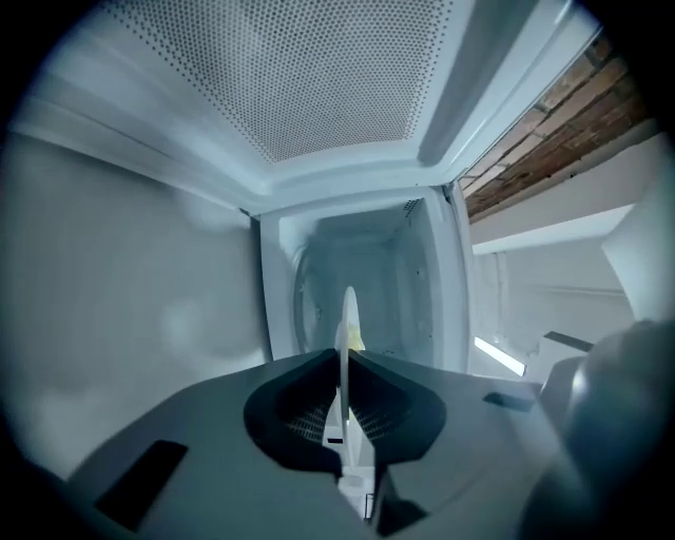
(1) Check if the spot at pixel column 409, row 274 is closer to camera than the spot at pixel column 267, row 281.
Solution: no
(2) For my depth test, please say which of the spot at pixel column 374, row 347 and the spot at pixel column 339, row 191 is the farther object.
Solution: the spot at pixel column 374, row 347
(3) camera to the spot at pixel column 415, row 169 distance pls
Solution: 5.1 inches
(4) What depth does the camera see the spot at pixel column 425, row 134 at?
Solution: 3.4 inches
